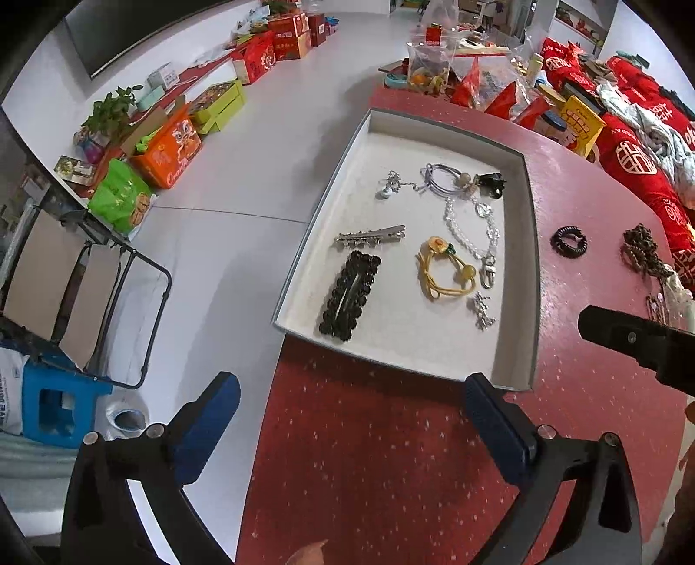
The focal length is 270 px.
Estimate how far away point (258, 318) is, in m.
0.807
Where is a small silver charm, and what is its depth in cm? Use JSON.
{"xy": [482, 309], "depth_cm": 22.2}
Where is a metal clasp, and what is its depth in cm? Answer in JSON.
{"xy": [488, 273], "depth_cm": 23.4}
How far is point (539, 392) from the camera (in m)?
0.196
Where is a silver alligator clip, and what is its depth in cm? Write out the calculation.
Pixel: (370, 236)
Edge pixels: (338, 242), (404, 233)
Apparent size = sqrt((404 - 338)^2 + (242 - 233)^2) = 67 px
Real size: about 6.3 cm
Depth = focal length * real size / apparent size = 270 * 6.3 / 67 = 25.4 cm
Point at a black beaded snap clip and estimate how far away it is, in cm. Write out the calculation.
Pixel: (351, 293)
Edge pixels: (331, 337), (364, 253)
Apparent size = sqrt((364 - 331)^2 + (337 - 253)^2) = 90 px
Real size: about 8.0 cm
Depth = focal length * real size / apparent size = 270 * 8.0 / 90 = 24.0 cm
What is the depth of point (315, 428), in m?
0.196
